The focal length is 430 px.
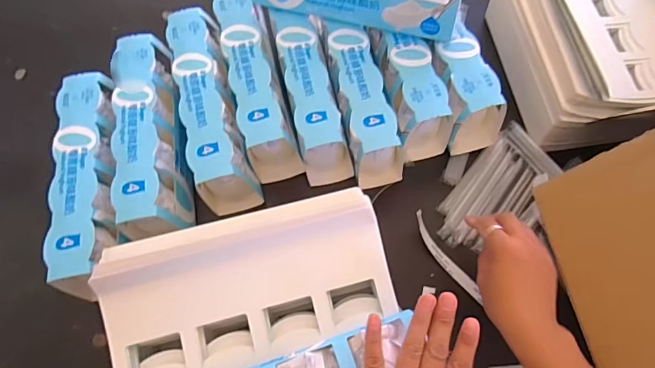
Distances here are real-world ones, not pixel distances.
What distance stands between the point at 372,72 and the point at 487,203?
0.734 ft

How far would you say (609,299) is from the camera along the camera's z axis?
1.505ft

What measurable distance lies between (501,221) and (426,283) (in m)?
0.14

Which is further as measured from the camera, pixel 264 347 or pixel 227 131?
pixel 227 131

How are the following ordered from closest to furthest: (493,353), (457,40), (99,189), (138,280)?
(138,280), (493,353), (99,189), (457,40)

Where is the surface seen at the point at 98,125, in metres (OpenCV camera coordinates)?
(-0.275, -0.070, 0.553)

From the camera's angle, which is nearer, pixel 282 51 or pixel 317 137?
pixel 317 137

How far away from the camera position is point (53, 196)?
509mm

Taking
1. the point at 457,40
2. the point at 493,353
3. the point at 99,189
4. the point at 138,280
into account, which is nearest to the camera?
the point at 138,280

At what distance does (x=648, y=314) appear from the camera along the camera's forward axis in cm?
41.6

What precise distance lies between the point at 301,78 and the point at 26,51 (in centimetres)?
47.2

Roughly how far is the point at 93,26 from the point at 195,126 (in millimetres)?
365

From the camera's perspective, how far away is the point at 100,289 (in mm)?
408

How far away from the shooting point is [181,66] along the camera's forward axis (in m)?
0.58

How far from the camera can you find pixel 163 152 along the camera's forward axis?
0.54 meters

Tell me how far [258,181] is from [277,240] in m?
0.18

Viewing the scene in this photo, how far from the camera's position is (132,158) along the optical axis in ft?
1.71

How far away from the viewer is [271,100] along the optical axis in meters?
0.54

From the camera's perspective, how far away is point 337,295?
454mm

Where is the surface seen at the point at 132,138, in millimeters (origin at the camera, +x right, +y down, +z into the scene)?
(-227, -52, 532)

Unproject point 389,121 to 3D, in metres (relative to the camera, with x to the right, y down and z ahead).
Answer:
(0.076, -0.073, 0.519)

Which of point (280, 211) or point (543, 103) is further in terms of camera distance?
point (543, 103)

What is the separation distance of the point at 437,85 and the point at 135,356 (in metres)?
0.45
